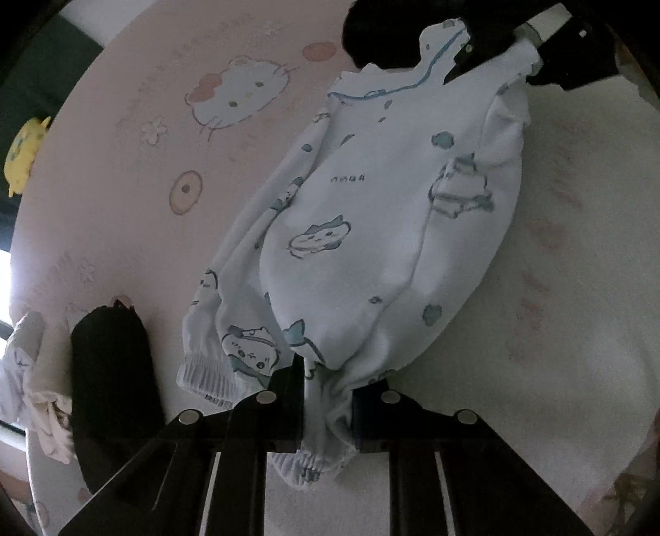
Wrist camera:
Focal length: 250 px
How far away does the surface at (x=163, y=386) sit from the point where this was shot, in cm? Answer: 22.1 cm
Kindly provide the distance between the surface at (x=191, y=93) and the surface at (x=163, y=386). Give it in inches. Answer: 15.1 in
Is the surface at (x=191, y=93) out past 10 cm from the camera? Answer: Yes
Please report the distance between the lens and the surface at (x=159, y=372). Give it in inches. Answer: 9.1 in
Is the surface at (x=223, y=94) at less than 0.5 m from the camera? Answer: Yes
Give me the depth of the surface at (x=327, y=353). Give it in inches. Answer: 3.7 in
